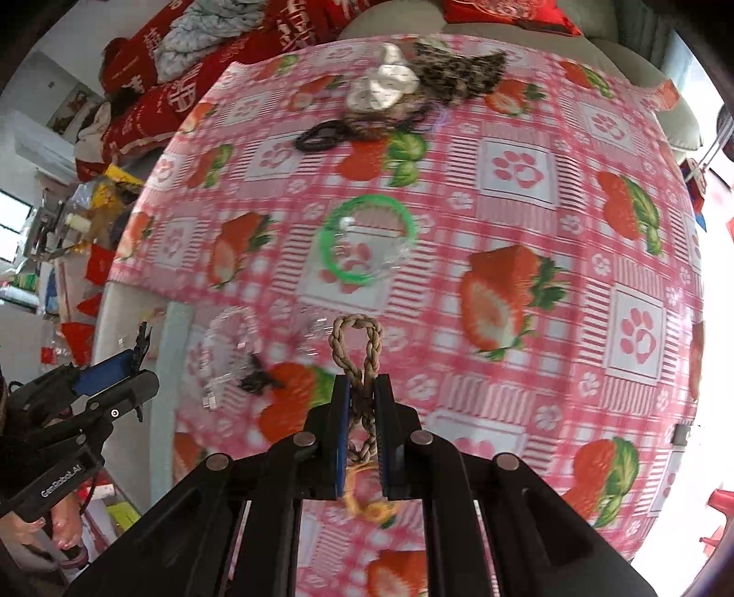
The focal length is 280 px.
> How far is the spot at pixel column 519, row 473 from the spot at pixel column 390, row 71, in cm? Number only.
33.0
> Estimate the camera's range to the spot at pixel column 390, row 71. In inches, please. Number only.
8.3
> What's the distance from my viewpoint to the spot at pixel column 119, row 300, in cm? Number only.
32.0
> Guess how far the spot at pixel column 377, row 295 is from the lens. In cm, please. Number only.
21.4
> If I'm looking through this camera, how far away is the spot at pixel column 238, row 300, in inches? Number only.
9.9
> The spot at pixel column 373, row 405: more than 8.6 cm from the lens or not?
Yes.
